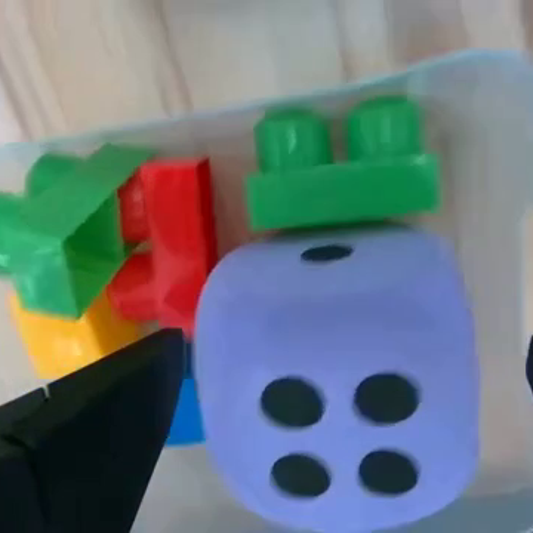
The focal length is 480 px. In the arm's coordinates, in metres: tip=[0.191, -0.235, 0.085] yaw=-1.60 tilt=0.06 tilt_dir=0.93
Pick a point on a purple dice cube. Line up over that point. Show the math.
Purple dice cube: at (341, 376)
Where the gripper would land: (358, 328)
Error right in the image: about -0.004 m
Error up in the image: about -0.012 m
Image right, in the arm's axes = (cos(yaw), sin(yaw)) = (cos(-1.60), sin(-1.60)) = (-0.029, -1.000)
Image up, in the arm's axes = (-sin(yaw), cos(yaw)) = (1.000, -0.029)
Move = error right * image right + error up * image up = -0.004 * (-0.029, -1.000) + (-0.012) * (1.000, -0.029) = (-0.012, 0.004) m
Goal = tip + move = (0.191, -0.235) + (-0.012, 0.004) = (0.179, -0.231) m
Distance to move = sqrt((-0.012)^2 + 0.004^2) = 0.013 m
Lined up before moving (within 0.02 m)? 0.013 < 0.02, so yes
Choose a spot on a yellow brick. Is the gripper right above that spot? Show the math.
Yellow brick: at (62, 333)
Where the gripper would land: (358, 328)
Error right in the image: about -0.104 m
Error up in the image: about -0.026 m
Image right, in the arm's axes = (cos(yaw), sin(yaw)) = (cos(-1.60), sin(-1.60)) = (-0.029, -1.000)
Image up, in the arm's axes = (-sin(yaw), cos(yaw)) = (1.000, -0.029)
Move = error right * image right + error up * image up = -0.104 * (-0.029, -1.000) + (-0.026) * (1.000, -0.029) = (-0.023, 0.105) m
Goal = tip + move = (0.191, -0.235) + (-0.023, 0.105) = (0.168, -0.130) m
Distance to move = sqrt((-0.023)^2 + 0.105^2) = 0.107 m
Lined up (within 0.02 m)? 0.107 >= 0.02, so no
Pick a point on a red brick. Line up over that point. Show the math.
Red brick: at (172, 239)
Where the gripper would land: (358, 328)
Error right in the image: about -0.061 m
Error up in the image: about 0.009 m
Image right, in the arm's axes = (cos(yaw), sin(yaw)) = (cos(-1.60), sin(-1.60)) = (-0.029, -1.000)
Image up, in the arm's axes = (-sin(yaw), cos(yaw)) = (1.000, -0.029)
Move = error right * image right + error up * image up = -0.061 * (-0.029, -1.000) + 0.009 * (1.000, -0.029) = (0.011, 0.061) m
Goal = tip + move = (0.191, -0.235) + (0.011, 0.061) = (0.202, -0.174) m
Distance to move = sqrt(0.011^2 + 0.061^2) = 0.062 m
Lined up before moving (within 0.02 m)? 0.062 >= 0.02, so no
